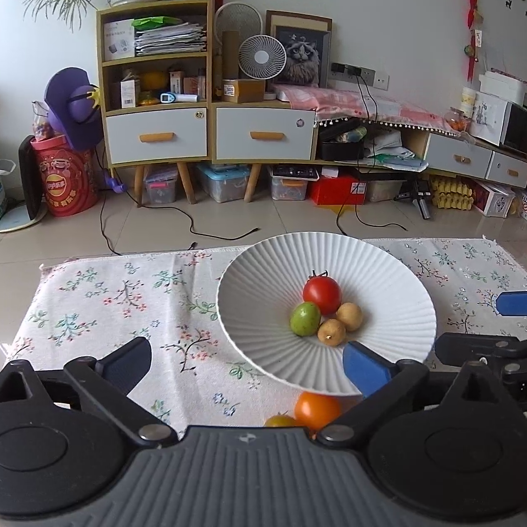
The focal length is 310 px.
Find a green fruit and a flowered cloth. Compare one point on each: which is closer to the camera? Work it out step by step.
Green fruit: pixel (306, 317), depth ≈ 27.1 cm
Flowered cloth: pixel (88, 306), depth ≈ 31.6 cm
Depths: 27.1 < 31.6
Closer to the camera: green fruit
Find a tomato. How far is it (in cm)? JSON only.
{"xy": [315, 411], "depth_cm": 21.0}
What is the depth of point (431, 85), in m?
1.170
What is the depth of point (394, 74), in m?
1.154
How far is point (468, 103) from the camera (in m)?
1.168
